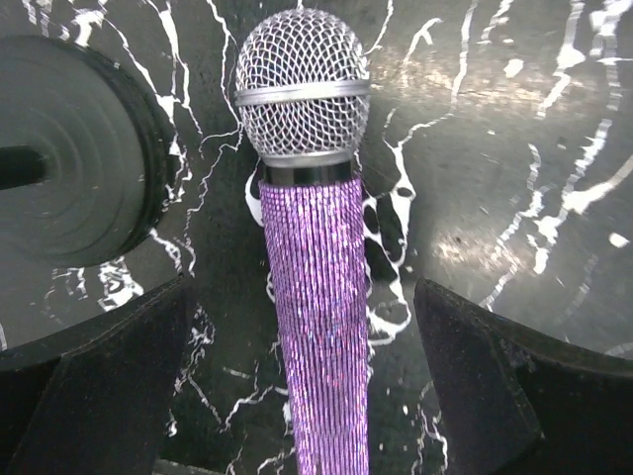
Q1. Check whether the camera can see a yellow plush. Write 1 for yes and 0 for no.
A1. 0

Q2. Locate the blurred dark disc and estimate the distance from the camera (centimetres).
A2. (80, 163), 17 centimeters

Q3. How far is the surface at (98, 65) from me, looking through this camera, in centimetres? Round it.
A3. The depth is 17 centimeters.

